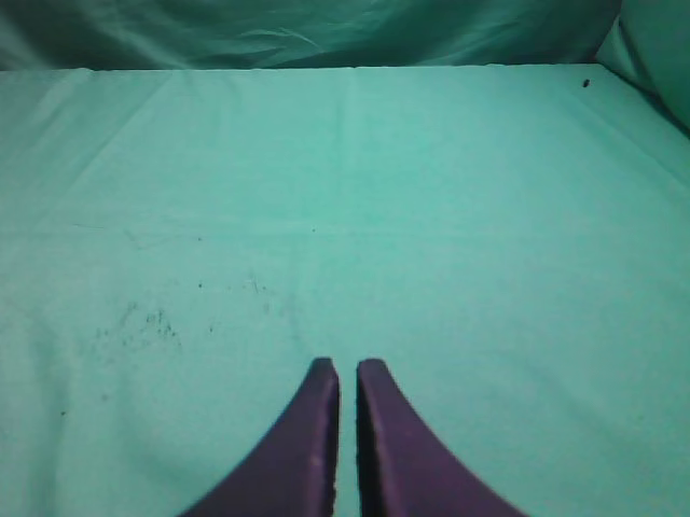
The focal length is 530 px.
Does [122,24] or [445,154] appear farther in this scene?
[122,24]

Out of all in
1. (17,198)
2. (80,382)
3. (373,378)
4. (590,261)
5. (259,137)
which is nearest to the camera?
(373,378)

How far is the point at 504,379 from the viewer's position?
282 millimetres

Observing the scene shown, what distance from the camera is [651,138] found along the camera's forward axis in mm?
489

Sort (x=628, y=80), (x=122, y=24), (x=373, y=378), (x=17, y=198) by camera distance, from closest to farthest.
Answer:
1. (x=373, y=378)
2. (x=17, y=198)
3. (x=628, y=80)
4. (x=122, y=24)

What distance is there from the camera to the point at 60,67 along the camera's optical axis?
2.445 ft

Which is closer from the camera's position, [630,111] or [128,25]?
[630,111]

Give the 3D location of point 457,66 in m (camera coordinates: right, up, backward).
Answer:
(0.144, 0.226, -0.693)

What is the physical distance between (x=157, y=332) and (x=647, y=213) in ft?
1.161

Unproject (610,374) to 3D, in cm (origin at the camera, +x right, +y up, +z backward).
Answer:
(13.9, -7.2, -28.3)

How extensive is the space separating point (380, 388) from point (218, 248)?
30.4cm

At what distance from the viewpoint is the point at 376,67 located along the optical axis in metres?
0.668

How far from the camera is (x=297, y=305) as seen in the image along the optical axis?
13.12 inches

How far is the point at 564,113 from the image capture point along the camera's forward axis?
0.540 m

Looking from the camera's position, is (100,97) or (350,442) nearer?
(350,442)

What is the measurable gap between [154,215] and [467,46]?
460 millimetres

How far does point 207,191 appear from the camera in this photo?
1.476 ft

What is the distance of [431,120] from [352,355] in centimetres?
31.6

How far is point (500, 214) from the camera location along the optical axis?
0.403 metres

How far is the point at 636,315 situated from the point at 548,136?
235mm

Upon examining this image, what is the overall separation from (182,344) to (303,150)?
0.245 metres

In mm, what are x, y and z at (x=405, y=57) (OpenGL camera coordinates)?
(77, 238, -696)

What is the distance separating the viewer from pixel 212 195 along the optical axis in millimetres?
443
